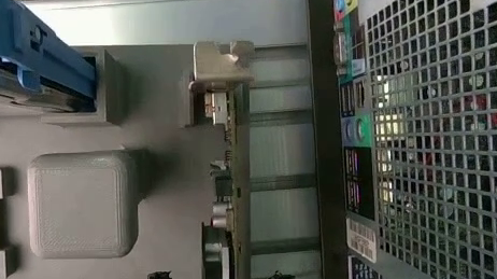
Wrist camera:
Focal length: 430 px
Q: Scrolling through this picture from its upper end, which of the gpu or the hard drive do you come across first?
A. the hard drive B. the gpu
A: A. the hard drive
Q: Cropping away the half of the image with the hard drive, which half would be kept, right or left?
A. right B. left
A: A. right
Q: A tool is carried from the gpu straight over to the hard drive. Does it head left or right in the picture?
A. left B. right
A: A. left
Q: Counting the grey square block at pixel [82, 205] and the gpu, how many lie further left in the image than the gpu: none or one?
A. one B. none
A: A. one
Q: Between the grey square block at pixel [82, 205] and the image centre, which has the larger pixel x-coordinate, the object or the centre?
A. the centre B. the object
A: A. the centre
